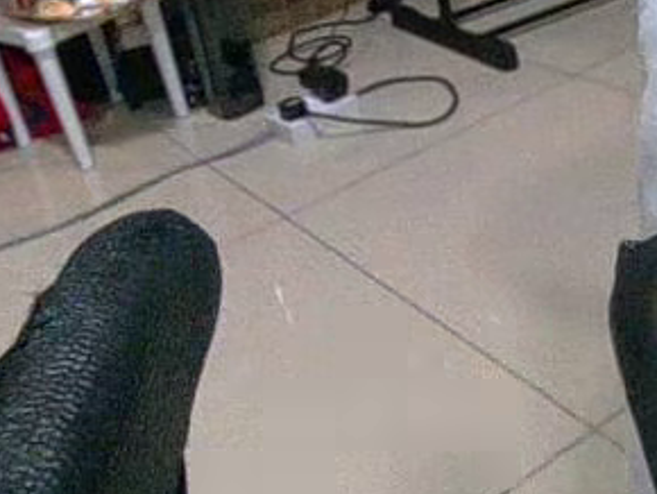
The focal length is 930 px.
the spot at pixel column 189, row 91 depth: 1586 mm
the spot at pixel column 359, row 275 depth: 1097 mm
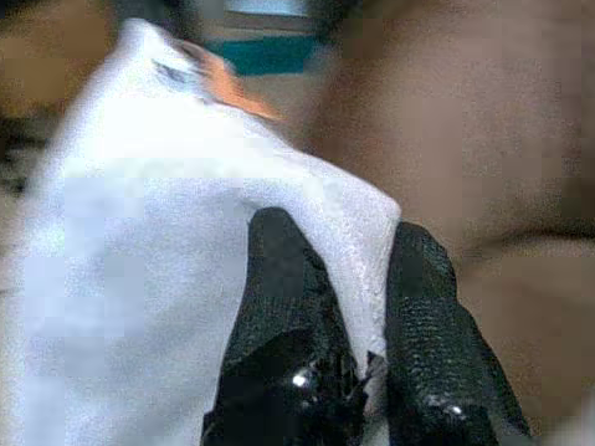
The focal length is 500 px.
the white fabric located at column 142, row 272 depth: 116 mm
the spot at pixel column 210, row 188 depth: 103 mm
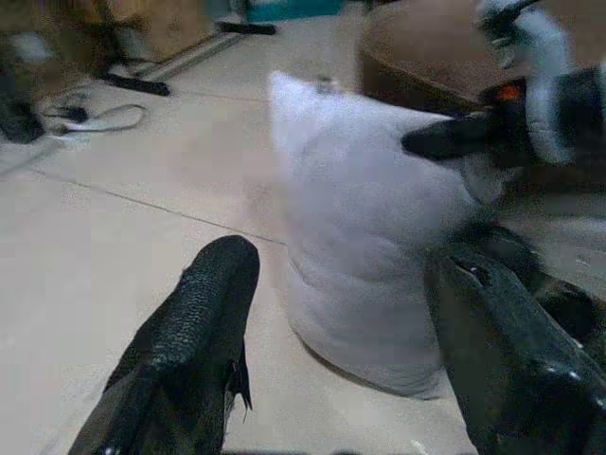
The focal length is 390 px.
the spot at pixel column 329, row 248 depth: 474 mm
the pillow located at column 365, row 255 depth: 445 mm
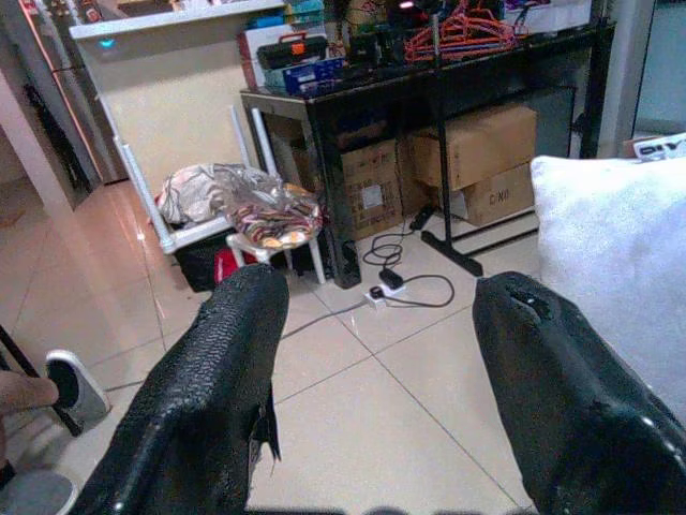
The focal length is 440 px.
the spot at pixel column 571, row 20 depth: 1602 mm
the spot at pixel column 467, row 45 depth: 1340 mm
